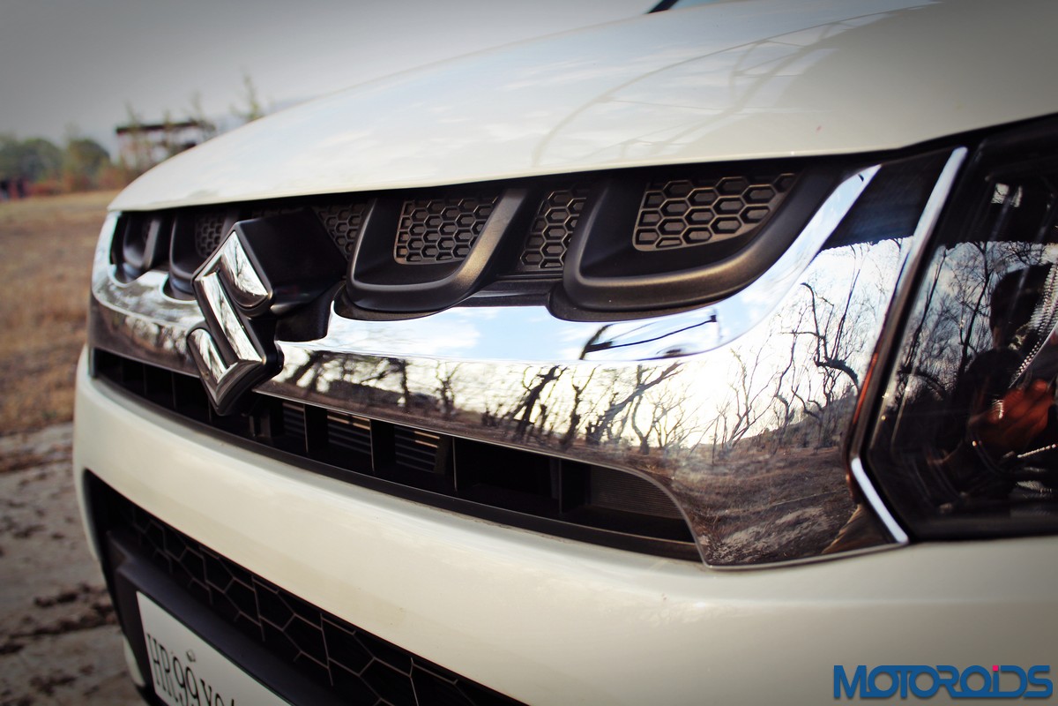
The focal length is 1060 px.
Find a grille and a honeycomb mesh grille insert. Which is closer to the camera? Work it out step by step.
Grille: at (524, 237), depth ≈ 74.6 cm
Honeycomb mesh grille insert: at (705, 210), depth ≈ 66.5 cm
Depths: 66.5 < 74.6
Answer: honeycomb mesh grille insert
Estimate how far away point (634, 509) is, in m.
0.694
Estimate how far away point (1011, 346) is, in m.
0.584
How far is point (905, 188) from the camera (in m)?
0.595
